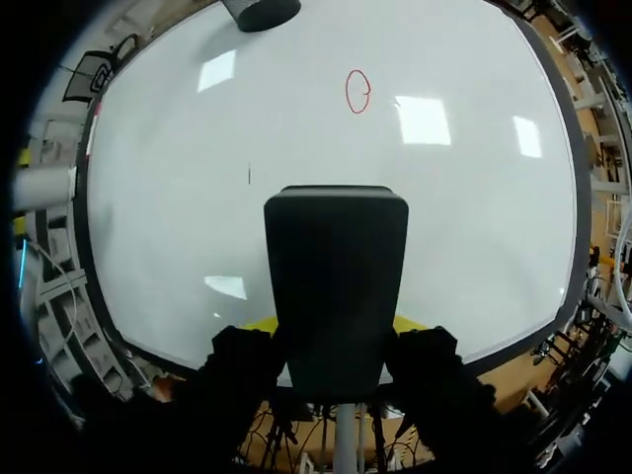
camera depth of pixel (364, 395) (inches) = 3.8
range to pixel (385, 79) (inches) = 5.8
pixel (355, 323) camera depth (inches) = 3.2
depth at pixel (357, 153) (inches) = 6.3
pixel (355, 323) / pixel (211, 185) distance (inches) = 6.9
depth of pixel (211, 185) (inches) = 6.8
